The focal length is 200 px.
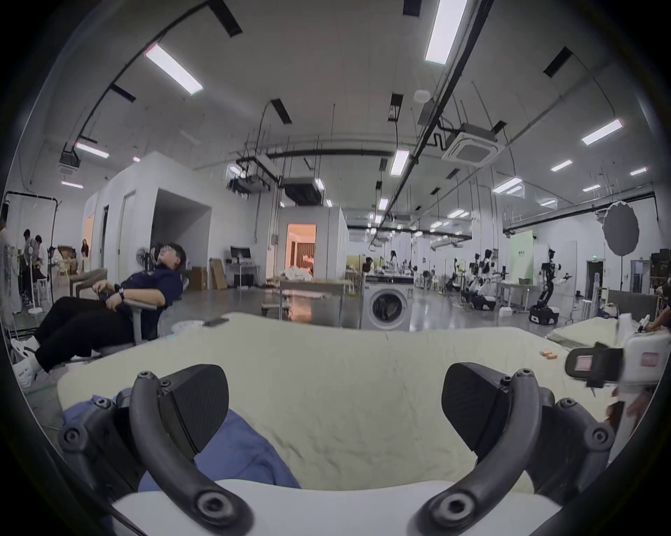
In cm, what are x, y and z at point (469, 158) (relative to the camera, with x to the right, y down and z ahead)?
(275.4, -228.2, 307.1)

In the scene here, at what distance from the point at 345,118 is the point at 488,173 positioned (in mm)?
5944

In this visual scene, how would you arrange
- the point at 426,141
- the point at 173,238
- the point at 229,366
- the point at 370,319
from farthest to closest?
the point at 173,238 → the point at 426,141 → the point at 370,319 → the point at 229,366

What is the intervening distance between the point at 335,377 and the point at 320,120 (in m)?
6.609

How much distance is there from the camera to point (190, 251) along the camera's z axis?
15.798ft

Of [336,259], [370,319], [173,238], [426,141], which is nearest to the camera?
[370,319]

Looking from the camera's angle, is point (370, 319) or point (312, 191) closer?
point (370, 319)

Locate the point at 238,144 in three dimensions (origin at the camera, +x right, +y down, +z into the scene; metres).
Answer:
(-3.676, -4.671, 5.902)

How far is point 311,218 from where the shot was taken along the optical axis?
7.292 m

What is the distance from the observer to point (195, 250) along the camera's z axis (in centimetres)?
479.9

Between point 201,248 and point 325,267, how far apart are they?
168.17 inches

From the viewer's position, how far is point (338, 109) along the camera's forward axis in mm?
4476

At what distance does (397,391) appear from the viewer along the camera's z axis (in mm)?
501

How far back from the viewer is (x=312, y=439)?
31.2 cm

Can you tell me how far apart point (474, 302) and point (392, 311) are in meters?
3.416

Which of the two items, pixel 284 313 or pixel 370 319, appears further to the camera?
pixel 284 313

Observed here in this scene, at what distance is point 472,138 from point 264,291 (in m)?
6.474

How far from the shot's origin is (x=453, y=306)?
4601 mm

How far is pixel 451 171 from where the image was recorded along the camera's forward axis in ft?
22.659

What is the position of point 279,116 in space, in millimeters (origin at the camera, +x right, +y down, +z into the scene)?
(-1716, -4642, 4718)

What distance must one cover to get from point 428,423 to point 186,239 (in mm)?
6622

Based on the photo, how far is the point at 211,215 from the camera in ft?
15.872
